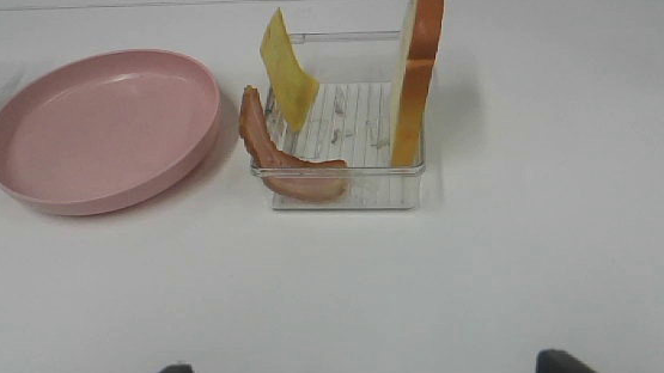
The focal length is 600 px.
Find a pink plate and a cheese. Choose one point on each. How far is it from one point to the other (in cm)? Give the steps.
Pink plate: pixel (95, 129), depth ≈ 54.8 cm
Cheese: pixel (287, 81), depth ≈ 52.9 cm
Offset across the image ≈ 18.1 cm
Depth offset = 54.8 − 52.9 = 1.9 cm
Distance = √(offset across the image² + depth offset²) = √(18.1² + 1.9²) = 18.2 cm
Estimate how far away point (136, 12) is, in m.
0.682
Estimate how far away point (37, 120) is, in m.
0.554
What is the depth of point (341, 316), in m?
0.413
